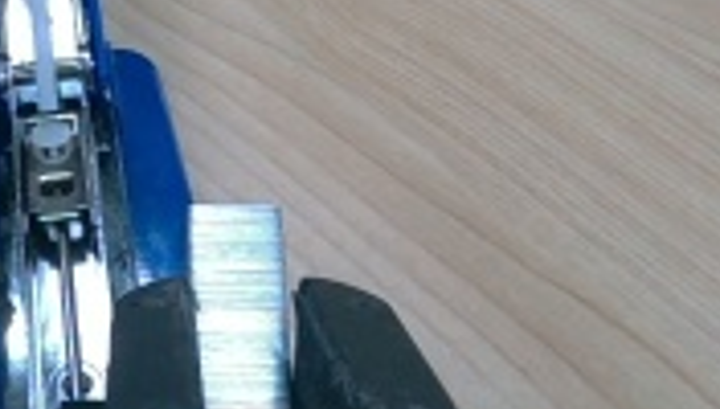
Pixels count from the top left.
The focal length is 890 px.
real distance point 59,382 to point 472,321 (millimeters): 85
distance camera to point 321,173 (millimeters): 203
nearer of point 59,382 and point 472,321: point 59,382
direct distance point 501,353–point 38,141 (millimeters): 99
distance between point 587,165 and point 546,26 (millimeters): 43
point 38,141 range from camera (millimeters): 160
